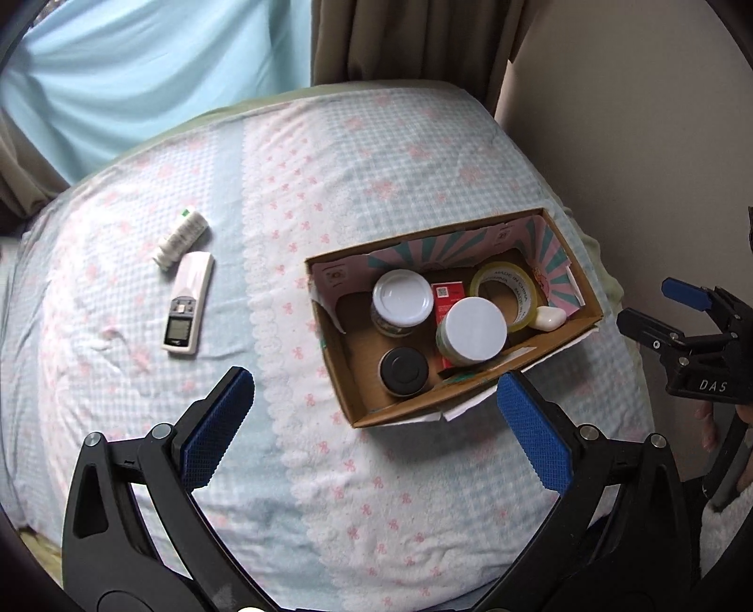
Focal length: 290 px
### Passing an item from the spot of the white lid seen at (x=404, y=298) to the spot of the white pill bottle seen at (x=189, y=226), which image direction does it move: right or left?
A) right B) left
B

### If I poke the cardboard box seen at (x=526, y=238) on its right side, will it slide toward the centre of the photo?
A) yes B) no
A

### Rotate the picture 90 degrees clockwise. Does the white pill bottle seen at (x=189, y=226) end up below or above the white lid?
A) below B) above
B

